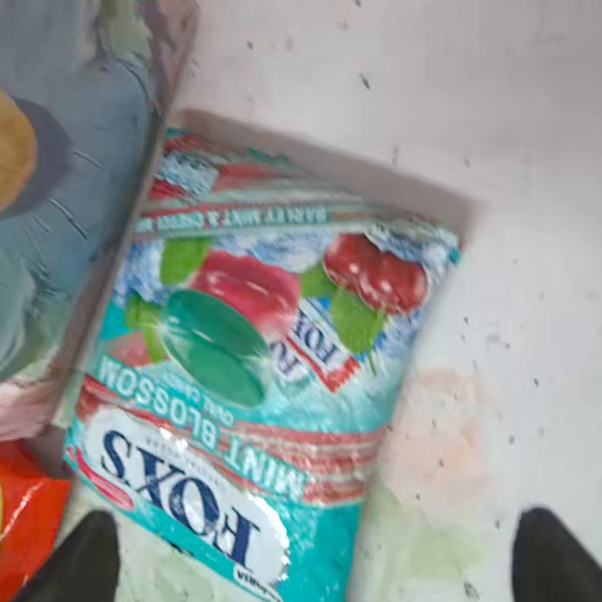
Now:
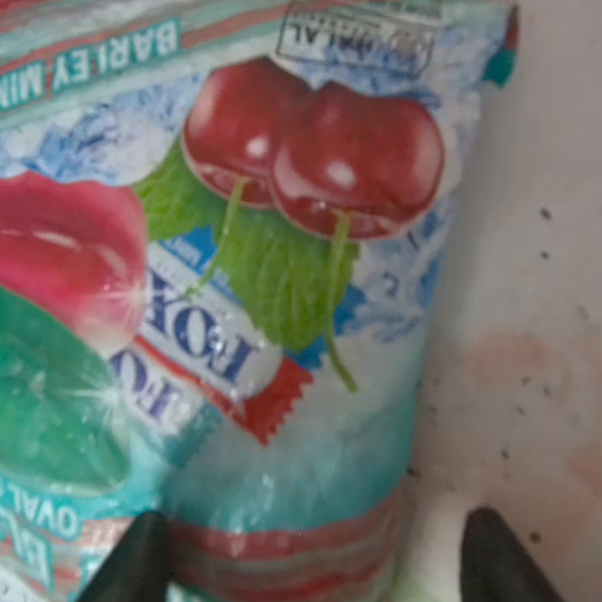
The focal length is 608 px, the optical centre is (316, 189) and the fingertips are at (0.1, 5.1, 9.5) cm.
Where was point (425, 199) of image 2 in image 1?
[417, 303]
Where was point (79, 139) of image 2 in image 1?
[275, 247]
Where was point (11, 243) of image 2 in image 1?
[233, 285]
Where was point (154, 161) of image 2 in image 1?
[309, 264]
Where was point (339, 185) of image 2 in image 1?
[384, 291]
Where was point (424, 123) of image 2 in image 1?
[421, 274]
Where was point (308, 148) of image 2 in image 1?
[374, 274]
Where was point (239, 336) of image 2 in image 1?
[333, 343]
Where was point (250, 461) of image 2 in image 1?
[325, 399]
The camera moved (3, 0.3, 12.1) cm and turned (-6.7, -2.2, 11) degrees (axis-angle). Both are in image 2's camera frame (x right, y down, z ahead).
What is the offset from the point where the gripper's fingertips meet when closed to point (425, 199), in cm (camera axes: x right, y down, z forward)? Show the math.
Match in image 1: (417, 303)
Lens distortion: small, but non-square pixels can throw off triangulation
Estimated depth ≈ 8.0 cm
Right of the camera = (x - centre x) × depth / focal length = (425 - 316) × 8.0 / 608 = 1.4 cm
Down from the camera = (y - centre y) × depth / focal length = (199 - 189) × 8.0 / 608 = 0.1 cm
Offset = (right, down, depth) - fingertips = (1.4, 0.1, 8.0) - (0.1, 5.1, 9.5) = (1.3, -5.0, -1.5) cm
Would closing now pinch that exact spot? no
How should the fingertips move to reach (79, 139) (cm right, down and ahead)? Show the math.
Match in image 1: (275, 247)
Lens distortion: small
Corrected for the turn = (275, 247) rotated by (6.7, 2.2, -11) degrees = (303, 181)
Shift in x = 303 - 79 = 224 px
Pixels from centre = 303 - 316 = -13 px
Depth = (focal length × move right - pixels from centre × move ahead) / shift = (608 × 3 - (-13) × 12.1) / 224 = (1824 - (-157.3)) / 224 = 1981.3 / 224 = 8.8 cm
Right of the camera = (x - centre x) × depth / focal length = (79 - 316) × 8.8 / 608 = -3.4 cm
Down from the camera = (y - centre y) × depth / focal length = (139 - 189) × 8.8 / 608 = -0.7 cm
Offset = (right, down, depth) - fingertips = (-3.4, -0.7, 8.8) - (0.1, 5.1, 9.5) = (-3.5, -5.8, -0.7) cm
Would closing now pinch that exact spot? no
